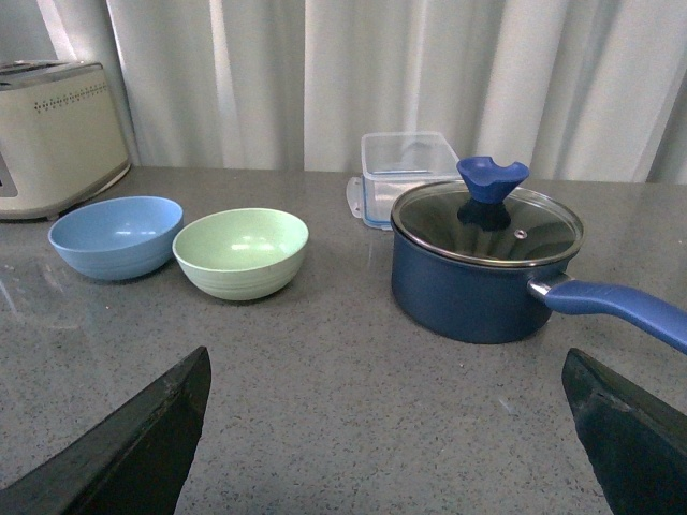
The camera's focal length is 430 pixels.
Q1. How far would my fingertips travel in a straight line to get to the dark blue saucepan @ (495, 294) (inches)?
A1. about 10.8 inches

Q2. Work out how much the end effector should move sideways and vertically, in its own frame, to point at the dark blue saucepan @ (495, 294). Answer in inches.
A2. right by 4.5 inches and down by 5.0 inches

